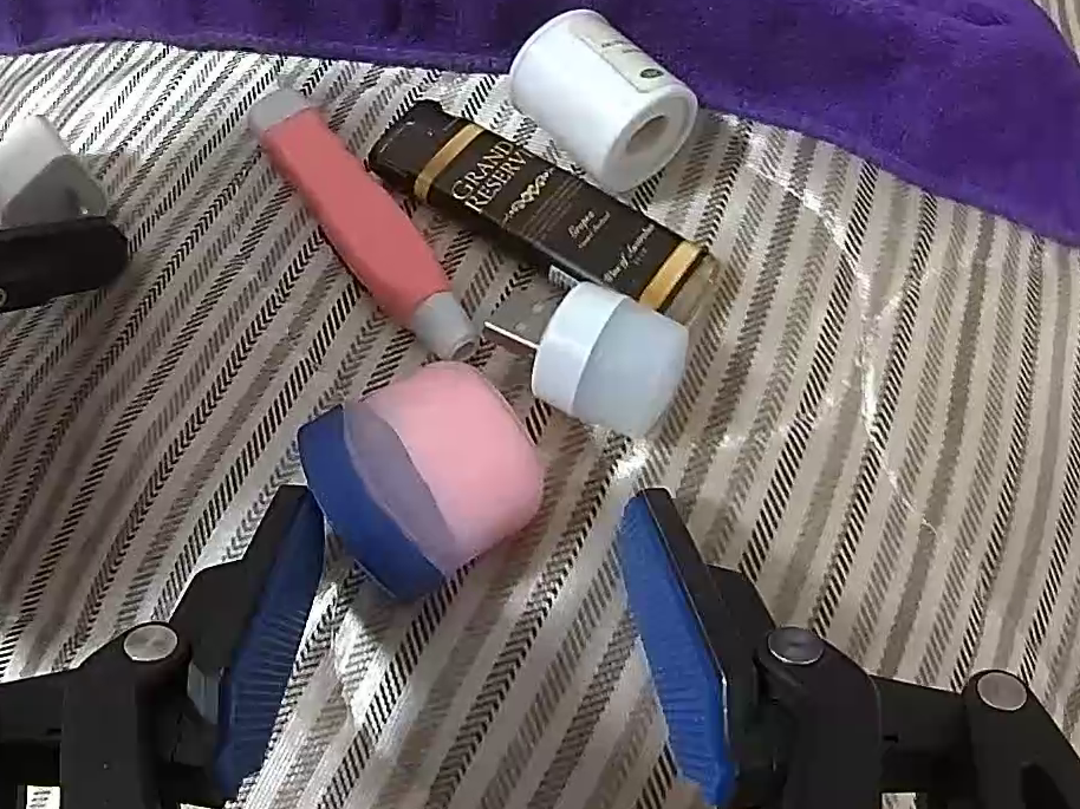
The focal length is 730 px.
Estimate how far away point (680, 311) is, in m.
0.135
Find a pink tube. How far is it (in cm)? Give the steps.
Position in the image: (356, 210)
Edge pixels: (333, 247), (393, 199)
Size in pixels = √((393 − 333)² + (247 − 199)²) = 77 px
True size ≈ 1.6 cm
Distance = focal length × true size ÷ size in pixels = 730 × 1.6 ÷ 77 = 15.2 cm
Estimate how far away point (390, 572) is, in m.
0.111
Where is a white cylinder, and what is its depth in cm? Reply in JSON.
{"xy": [586, 82], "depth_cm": 13.9}
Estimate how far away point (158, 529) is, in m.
0.134
